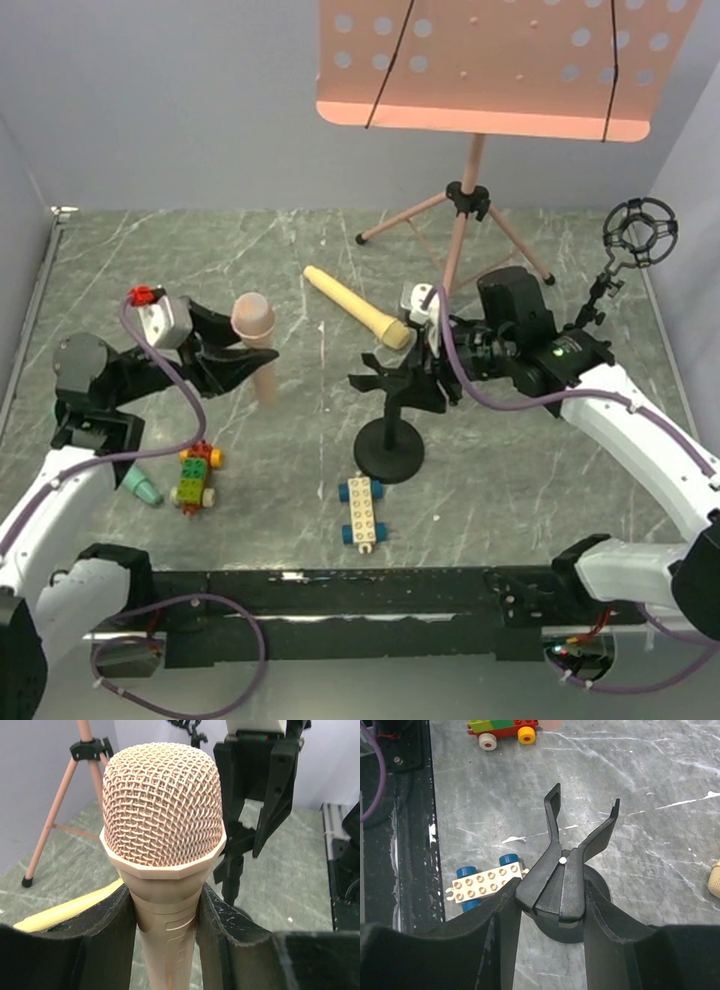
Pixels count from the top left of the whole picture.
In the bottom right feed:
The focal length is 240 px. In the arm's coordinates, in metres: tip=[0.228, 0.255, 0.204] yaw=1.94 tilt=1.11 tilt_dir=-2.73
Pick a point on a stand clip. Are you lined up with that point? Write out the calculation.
Stand clip: at (566, 875)
Going straight down, the gripper lands at: (551, 884)
Offset right in the picture ~ 0.011 m
Offset up in the picture ~ 0.002 m
Picture right, in the arm's axes = (cos(yaw), sin(yaw)) = (cos(1.94), sin(1.94)) = (-0.361, 0.933)
Picture up, in the arm's axes = (-sin(yaw), cos(yaw)) = (-0.933, -0.361)
Move = offset right * picture right + offset up * picture up = 0.011 * (-0.361, 0.933) + 0.002 * (-0.933, -0.361) = (-0.006, 0.010) m
Target = tip + move = (0.228, 0.255) + (-0.006, 0.010) = (0.222, 0.265) m
Length of the move = sqrt((-0.006)**2 + 0.010**2) = 0.012 m
Lined up (within 0.02 m)? 0.012 < 0.02, so yes
